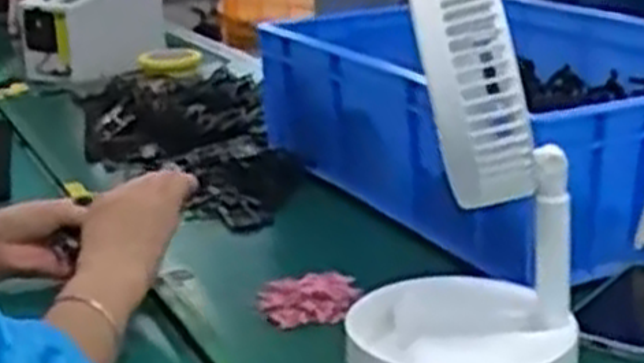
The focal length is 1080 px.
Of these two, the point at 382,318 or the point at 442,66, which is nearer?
the point at 442,66

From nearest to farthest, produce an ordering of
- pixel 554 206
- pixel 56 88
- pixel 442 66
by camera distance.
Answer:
pixel 442 66 < pixel 554 206 < pixel 56 88

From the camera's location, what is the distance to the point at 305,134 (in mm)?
1130

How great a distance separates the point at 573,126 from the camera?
31.60 inches

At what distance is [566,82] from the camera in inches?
46.41

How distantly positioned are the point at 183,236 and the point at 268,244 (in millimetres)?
89

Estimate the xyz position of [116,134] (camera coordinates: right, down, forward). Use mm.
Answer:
(-242, -55, 1269)

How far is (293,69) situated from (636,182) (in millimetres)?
375

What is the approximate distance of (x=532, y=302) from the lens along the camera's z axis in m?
0.784

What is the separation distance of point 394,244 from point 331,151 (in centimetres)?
11.8

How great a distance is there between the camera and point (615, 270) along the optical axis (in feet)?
2.876

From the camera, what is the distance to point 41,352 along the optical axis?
0.622 m

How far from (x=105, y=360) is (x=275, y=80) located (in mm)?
465

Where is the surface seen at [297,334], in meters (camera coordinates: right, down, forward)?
(-0.019, 0.119, 0.843)

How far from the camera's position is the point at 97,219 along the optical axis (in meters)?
0.896

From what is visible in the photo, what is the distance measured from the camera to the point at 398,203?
1079 mm

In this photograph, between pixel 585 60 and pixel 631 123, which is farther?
pixel 585 60

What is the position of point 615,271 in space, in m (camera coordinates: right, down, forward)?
(0.231, 0.071, 0.876)

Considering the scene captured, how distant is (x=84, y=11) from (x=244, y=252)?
27.16 inches

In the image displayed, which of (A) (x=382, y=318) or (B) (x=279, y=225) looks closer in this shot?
(A) (x=382, y=318)

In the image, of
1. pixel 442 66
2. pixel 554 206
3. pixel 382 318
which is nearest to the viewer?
pixel 442 66

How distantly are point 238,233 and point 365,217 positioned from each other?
5.53 inches

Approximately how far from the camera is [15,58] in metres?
2.154
